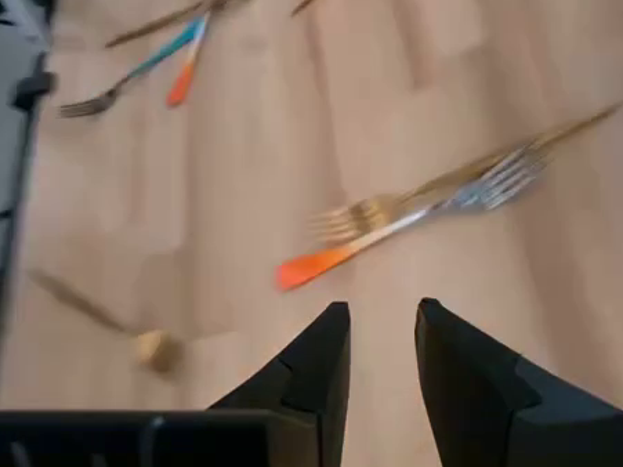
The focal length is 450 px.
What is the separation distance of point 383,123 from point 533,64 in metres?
0.117

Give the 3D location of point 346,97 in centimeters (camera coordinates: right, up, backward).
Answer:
(2.9, 11.1, -36.6)

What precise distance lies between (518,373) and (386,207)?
0.250 m

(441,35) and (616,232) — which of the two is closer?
(616,232)

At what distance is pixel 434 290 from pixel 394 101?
155 millimetres

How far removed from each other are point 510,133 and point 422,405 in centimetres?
19.2

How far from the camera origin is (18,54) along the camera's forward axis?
1.880ft

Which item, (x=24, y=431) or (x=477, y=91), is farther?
(x=477, y=91)

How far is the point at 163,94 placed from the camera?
44.9cm

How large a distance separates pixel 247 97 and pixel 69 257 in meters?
0.215

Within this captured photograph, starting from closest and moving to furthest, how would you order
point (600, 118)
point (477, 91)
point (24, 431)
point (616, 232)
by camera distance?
point (24, 431) < point (616, 232) < point (600, 118) < point (477, 91)

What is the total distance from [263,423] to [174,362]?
0.326 meters

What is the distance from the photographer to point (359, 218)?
31.3cm

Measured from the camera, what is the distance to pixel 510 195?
0.939 feet

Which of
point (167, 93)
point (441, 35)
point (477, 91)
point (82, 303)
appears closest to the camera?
point (477, 91)

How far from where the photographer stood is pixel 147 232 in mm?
393

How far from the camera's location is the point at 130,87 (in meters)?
0.472

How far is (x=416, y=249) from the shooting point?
0.979ft

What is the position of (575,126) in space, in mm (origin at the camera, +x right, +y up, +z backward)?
(176, 71, -285)

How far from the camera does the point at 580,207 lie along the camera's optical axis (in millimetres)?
268

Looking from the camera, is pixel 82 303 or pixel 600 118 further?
pixel 82 303

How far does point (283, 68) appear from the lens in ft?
1.326

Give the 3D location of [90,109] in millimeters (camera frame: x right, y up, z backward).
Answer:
(-227, 128, -480)
